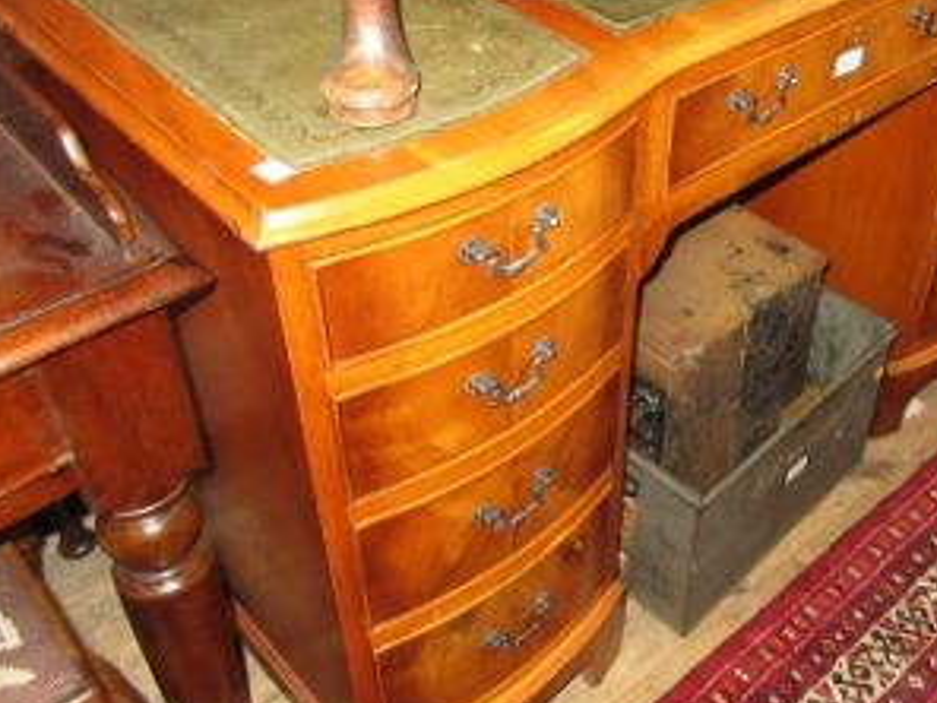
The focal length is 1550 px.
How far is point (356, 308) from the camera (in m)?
1.51
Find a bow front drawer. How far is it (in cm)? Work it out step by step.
Position in the image: (473, 254)
Opposite edges: (327, 327), (631, 178)
Apparent size = sqrt((631 - 327)^2 + (327 - 178)^2) = 339 px
True size ≈ 34.1 cm
Distance = focal length * true size / apparent size = 1550 * 34.1 / 339 = 155.9 cm
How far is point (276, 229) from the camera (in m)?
1.40
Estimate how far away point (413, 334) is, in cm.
156.4
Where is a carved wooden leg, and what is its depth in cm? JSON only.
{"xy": [166, 555], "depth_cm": 166.8}
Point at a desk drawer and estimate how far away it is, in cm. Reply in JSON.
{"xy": [824, 68], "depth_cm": 194.0}
